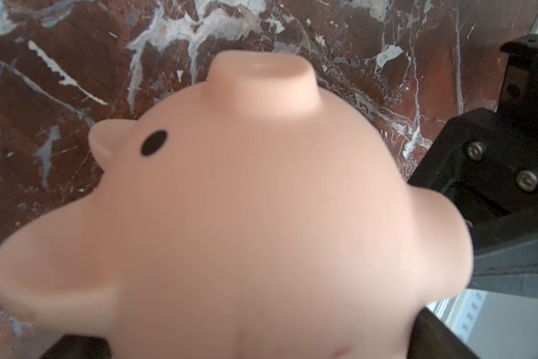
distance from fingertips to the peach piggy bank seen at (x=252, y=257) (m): 0.044
